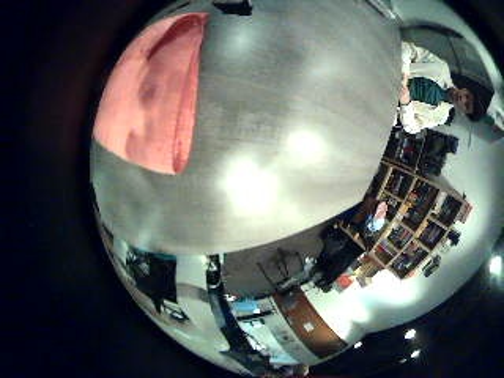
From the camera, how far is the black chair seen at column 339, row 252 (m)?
1.906 meters
